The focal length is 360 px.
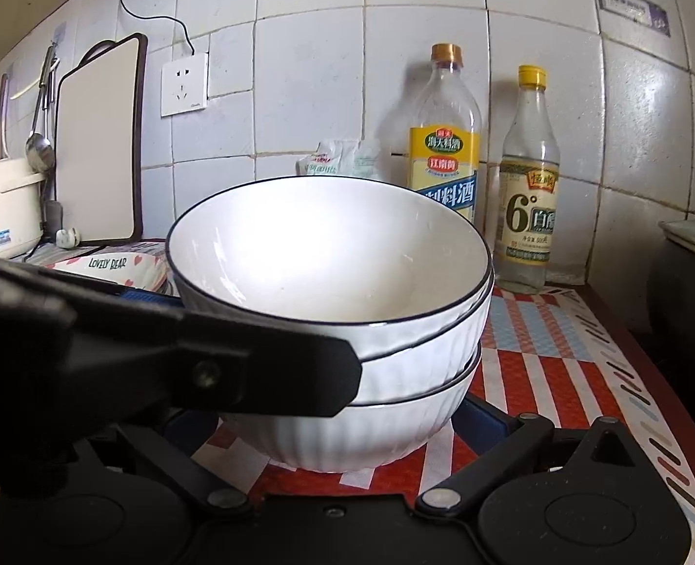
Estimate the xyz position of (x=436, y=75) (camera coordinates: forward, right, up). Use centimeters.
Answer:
(34.4, 9.9, 22.8)

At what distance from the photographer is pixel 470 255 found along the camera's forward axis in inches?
4.97

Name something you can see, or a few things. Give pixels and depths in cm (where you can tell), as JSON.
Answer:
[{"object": "pale cutting board", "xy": [98, 144], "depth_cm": 49.0}, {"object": "hanging ladle", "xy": [40, 139]}, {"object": "wall socket", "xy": [185, 83], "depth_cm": 44.9}]

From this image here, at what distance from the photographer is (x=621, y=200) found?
0.357 m

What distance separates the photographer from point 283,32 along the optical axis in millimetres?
400

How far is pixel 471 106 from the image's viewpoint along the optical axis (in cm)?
34.1

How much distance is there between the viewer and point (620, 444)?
64 mm

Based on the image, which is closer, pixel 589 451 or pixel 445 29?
pixel 589 451

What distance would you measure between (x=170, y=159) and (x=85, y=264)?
28.7 centimetres

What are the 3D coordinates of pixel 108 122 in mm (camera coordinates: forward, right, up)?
(475, -398, 282)

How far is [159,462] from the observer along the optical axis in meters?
0.059

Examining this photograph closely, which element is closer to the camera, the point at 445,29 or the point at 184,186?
the point at 445,29

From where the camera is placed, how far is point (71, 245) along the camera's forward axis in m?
0.502

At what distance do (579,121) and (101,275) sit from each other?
21.57 inches

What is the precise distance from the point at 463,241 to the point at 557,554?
113mm

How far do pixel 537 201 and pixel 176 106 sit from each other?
507 mm

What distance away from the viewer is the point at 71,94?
19.16 inches

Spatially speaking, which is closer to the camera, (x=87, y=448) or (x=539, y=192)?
(x=87, y=448)
